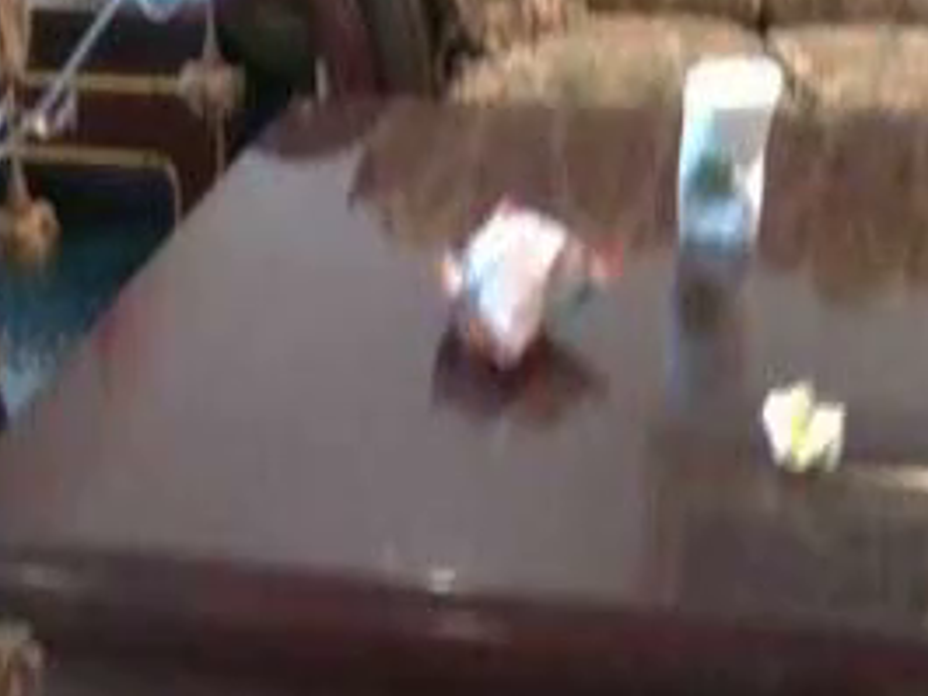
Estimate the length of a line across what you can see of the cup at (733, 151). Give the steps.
Physical span ≈ 5.7 cm
Edge pixels: (680, 148), (764, 154)
Span in pixels = √((764 − 680)² + (154 − 148)²) = 84 px
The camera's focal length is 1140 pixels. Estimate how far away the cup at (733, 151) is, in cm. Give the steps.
Depth = focal length × physical span ÷ span in pixels = 1140 × 5.7 ÷ 84 = 77.4 cm
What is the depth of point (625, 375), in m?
0.628
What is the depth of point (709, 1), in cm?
196.6
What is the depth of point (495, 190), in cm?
90.3
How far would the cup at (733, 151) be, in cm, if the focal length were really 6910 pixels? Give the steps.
Depth = focal length × physical span ÷ span in pixels = 6910 × 5.7 ÷ 84 = 468.9 cm
